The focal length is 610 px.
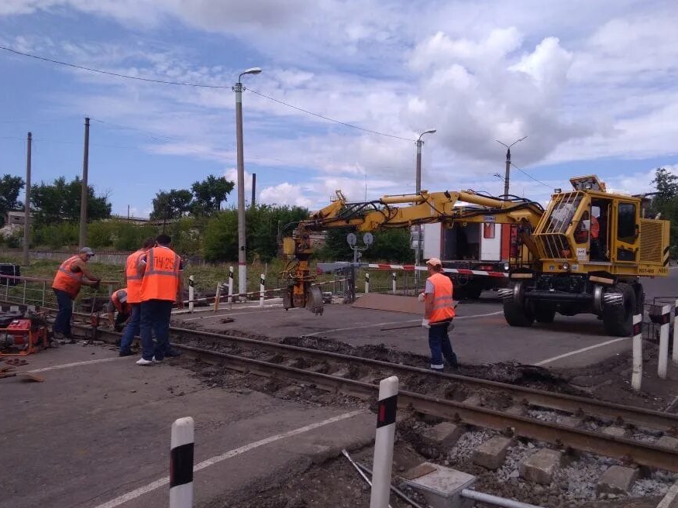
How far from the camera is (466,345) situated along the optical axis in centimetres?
1110

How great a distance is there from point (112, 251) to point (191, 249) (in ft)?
27.0

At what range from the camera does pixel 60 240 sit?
65.9 metres

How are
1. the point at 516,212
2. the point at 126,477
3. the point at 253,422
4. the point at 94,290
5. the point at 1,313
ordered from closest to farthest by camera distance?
the point at 126,477
the point at 253,422
the point at 1,313
the point at 516,212
the point at 94,290

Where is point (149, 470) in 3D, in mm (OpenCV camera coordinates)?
(-1441, 1646, 4596)

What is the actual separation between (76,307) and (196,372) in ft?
31.1

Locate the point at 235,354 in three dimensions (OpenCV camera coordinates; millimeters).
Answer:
(-1705, 1650, 9963)

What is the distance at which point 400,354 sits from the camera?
9722 millimetres

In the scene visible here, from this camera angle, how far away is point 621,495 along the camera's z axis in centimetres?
459

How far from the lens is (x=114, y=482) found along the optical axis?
436 cm

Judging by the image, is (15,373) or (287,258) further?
(287,258)

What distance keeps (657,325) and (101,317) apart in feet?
38.1

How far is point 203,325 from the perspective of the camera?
1348cm

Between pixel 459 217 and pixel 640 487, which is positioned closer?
pixel 640 487

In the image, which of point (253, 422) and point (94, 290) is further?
point (94, 290)

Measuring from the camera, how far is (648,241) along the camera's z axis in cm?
1343

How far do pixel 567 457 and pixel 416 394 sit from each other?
68.5 inches

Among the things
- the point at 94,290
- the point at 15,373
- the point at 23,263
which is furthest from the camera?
the point at 23,263

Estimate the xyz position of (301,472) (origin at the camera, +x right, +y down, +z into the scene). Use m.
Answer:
(-0.28, 1.64, 4.53)

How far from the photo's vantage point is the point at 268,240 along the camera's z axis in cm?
4495

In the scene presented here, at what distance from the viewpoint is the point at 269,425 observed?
5793mm

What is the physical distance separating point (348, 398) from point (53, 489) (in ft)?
11.4

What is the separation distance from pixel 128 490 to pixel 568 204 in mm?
10877
